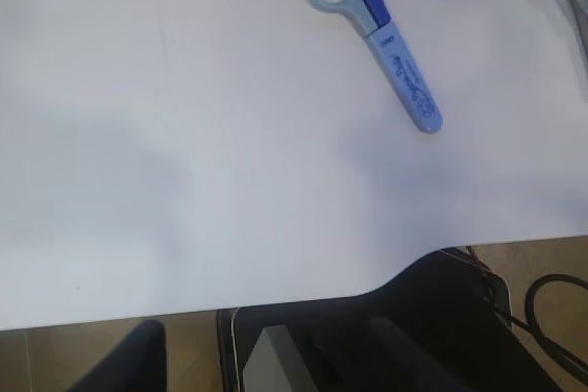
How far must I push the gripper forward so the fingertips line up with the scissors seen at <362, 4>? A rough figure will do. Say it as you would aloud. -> twenty-two centimetres
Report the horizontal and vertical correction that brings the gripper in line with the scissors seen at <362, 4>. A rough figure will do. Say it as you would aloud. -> six centimetres to the right and eight centimetres up
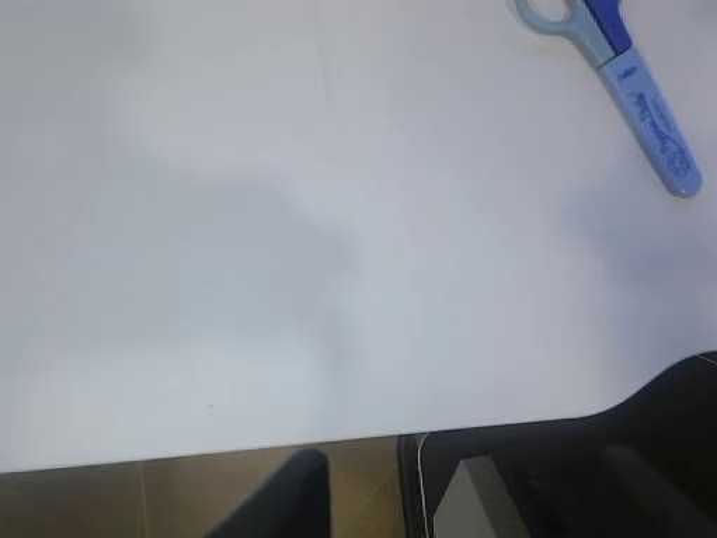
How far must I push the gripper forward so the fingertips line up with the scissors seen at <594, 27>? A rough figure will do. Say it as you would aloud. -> twenty-two centimetres
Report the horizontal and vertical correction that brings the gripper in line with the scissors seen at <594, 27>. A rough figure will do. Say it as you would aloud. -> six centimetres to the right and eight centimetres up
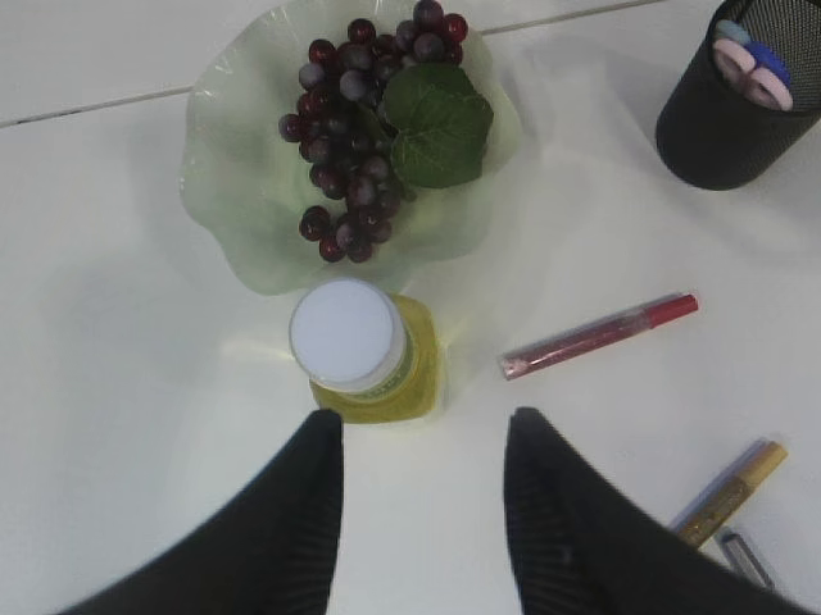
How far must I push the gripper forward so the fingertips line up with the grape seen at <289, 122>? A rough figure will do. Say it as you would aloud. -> thirty-three centimetres
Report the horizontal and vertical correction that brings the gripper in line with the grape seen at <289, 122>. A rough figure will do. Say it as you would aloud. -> nine centimetres to the left and two centimetres up
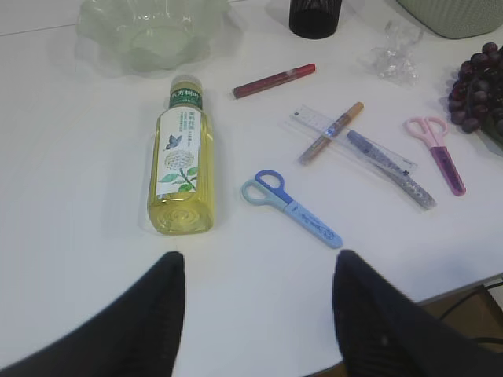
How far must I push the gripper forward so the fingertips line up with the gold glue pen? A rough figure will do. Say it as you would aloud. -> thirty-seven centimetres
